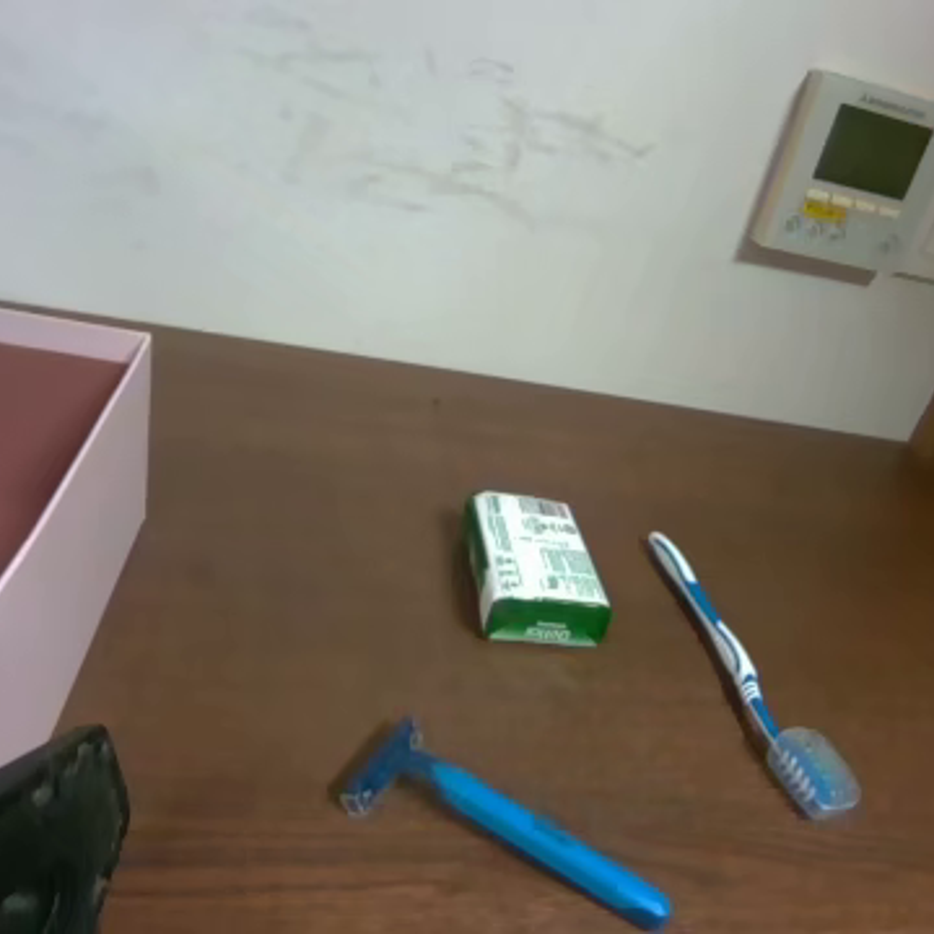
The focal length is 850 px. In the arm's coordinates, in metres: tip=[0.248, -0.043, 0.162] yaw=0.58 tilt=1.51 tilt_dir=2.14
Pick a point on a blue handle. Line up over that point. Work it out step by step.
Blue handle: at (538, 839)
Going straight down, the gripper lands: below the picture
Gap right in the picture ≈ 0.045 m
Gap up in the picture ≈ 0.124 m
Picture right, in the arm's axes = (cos(yaw), sin(yaw)) = (cos(0.58), sin(0.58)) = (0.836, 0.548)
Picture up, in the arm's axes = (-sin(yaw), cos(yaw)) = (-0.548, 0.836)
Move = gap right × picture right + gap up × picture up = 0.045 × (0.836, 0.548) + 0.124 × (-0.548, 0.836) = (-0.030, 0.128) m
Target = tip + move = (0.248, -0.043) + (-0.030, 0.128) = (0.218, 0.085) m
Distance to move = √((-0.030)² + 0.128²) = 0.131 m
Lined up to begin with (within 0.02 m)? 0.131 ≥ 0.02, so no
